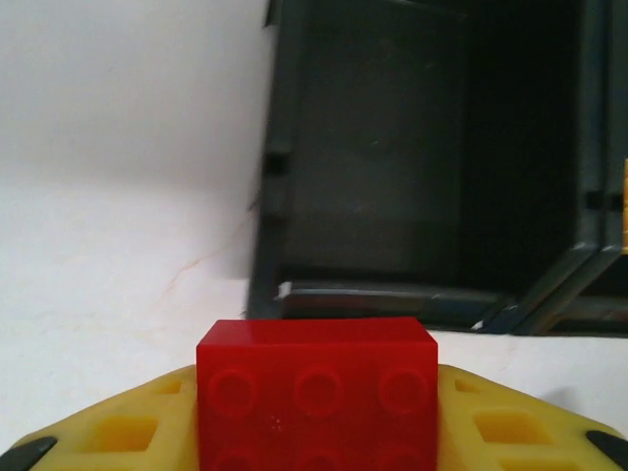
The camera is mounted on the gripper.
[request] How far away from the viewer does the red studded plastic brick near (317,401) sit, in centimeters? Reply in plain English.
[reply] The camera is separated from the red studded plastic brick near (317,401) by 7.7 centimeters.
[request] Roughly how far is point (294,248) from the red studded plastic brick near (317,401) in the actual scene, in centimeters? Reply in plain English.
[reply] Between point (294,248) and the red studded plastic brick near (317,401), the distance is 12.4 centimeters.
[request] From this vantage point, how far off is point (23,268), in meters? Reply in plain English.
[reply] Relative to the camera, point (23,268) sits at a depth of 0.176 meters.
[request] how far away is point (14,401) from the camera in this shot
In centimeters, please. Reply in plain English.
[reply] From the viewpoint of this photo, point (14,401) is 17.3 centimeters away.
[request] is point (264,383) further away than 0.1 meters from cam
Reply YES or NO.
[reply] NO
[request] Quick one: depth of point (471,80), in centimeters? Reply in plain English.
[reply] The range from the camera to point (471,80) is 21.6 centimeters.
